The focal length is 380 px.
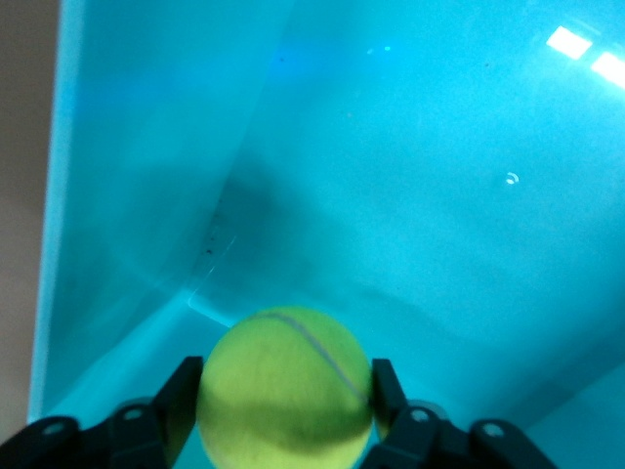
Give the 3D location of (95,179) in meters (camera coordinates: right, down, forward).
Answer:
(-0.053, -0.014, 0.091)

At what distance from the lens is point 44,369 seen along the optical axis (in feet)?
0.384

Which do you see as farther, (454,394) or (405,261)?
(454,394)

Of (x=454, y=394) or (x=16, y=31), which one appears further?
(x=454, y=394)

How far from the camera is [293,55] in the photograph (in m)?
0.155

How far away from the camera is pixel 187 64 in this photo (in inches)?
4.01

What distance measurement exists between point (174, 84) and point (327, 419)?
4.55 inches

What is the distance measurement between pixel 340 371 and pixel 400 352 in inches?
3.51

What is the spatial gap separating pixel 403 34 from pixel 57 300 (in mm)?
148

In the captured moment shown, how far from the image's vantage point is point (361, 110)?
159mm

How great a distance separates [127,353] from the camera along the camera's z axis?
0.184m

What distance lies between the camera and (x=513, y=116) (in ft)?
0.497

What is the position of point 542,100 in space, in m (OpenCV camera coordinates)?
(0.089, -0.053, 0.147)

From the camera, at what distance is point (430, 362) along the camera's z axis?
0.215 meters

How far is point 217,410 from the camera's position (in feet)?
0.432

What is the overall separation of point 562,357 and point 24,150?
12.01 inches

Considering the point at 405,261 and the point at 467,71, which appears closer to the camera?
the point at 467,71

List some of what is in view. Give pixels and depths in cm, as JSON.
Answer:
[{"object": "fuzzy yellow-green tennis ball", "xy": [284, 386], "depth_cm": 13.1}]
